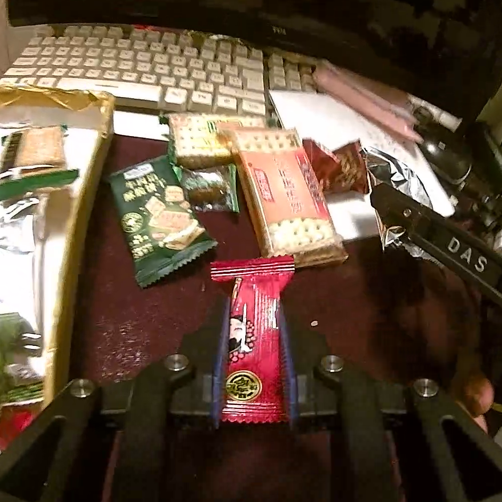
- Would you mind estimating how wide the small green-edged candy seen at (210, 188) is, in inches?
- about 1.4 inches
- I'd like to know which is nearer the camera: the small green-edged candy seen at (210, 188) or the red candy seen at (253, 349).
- the red candy
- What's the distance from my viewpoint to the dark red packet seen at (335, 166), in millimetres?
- about 235 millimetres
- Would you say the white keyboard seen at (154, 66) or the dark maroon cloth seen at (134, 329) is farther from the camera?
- the white keyboard
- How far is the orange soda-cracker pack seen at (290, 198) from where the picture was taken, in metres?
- about 0.207 metres
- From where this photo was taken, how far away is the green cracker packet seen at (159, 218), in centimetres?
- about 18.3 centimetres
